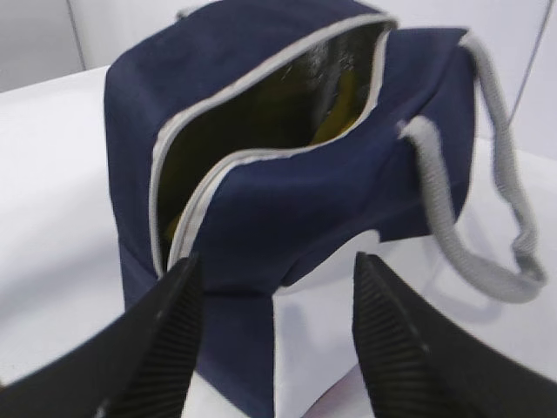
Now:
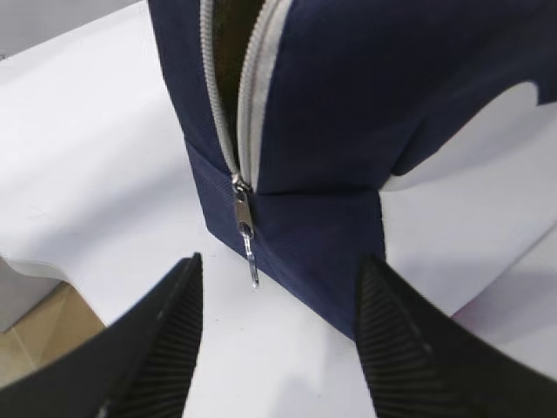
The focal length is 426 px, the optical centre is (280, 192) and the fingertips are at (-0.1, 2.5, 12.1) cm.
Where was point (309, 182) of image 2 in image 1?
[220, 288]
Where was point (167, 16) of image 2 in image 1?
[122, 159]
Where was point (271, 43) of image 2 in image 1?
[202, 208]
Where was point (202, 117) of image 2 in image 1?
[139, 233]
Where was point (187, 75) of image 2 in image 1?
[132, 200]
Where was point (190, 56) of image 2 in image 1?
[137, 191]
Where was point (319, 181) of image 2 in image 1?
[228, 287]
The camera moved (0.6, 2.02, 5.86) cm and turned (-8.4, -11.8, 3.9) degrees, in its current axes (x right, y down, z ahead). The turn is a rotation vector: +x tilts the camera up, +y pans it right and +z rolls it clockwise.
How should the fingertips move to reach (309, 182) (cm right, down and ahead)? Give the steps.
Same point in image 1: (220, 288)
Lens distortion: small
Without the rotation = (220, 288) rotated by (8.4, 11.8, -3.9) degrees = (313, 224)
Disparity in y = 224 - 182 = 42 px
Pixels from centre = 224 - 192 = 32 px
Depth = (focal length * move down - pixels from centre * move ahead) / disparity = (426 * 2.02 - 32 * 5.86) / 42 = (860.52 - 187.52) / 42 = 673 / 42 = 16.0 cm
Right of the camera = (x - centre x) * depth / focal length = (309 - 280) * 16.0 / 426 = 1.1 cm
Down from the camera = (y - centre y) * depth / focal length = (182 - 192) * 16.0 / 426 = -0.4 cm
Offset = (right, down, depth) - fingertips = (1.1, -0.4, 16.0) - (-0.1, 2.5, 12.1) = (1.2, -2.9, 3.9) cm
Between the fingers? no
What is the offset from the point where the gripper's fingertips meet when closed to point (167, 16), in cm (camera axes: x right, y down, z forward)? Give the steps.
Same point in image 1: (122, 159)
Lens distortion: small
Without the rotation = (122, 159) rotated by (8.4, 11.8, -3.9) degrees = (210, 106)
Disparity in y = 106 - 16 = 90 px
Pixels from centre = 106 - 192 = -86 px
Depth = (focal length * move down - pixels from centre * move ahead) / disparity = (426 * 2.02 - (-86) * 5.86) / 90 = (860.52 - (-503.96)) / 90 = 1364.48 / 90 = 15.2 cm
Right of the camera = (x - centre x) * depth / focal length = (167 - 280) * 15.2 / 426 = -4.0 cm
Down from the camera = (y - centre y) * depth / focal length = (16 - 192) * 15.2 / 426 = -6.3 cm
Offset = (right, down, depth) - fingertips = (-4.0, -6.3, 15.2) - (-0.1, 2.5, 12.1) = (-3.9, -8.8, 3.1) cm
Between the fingers? no
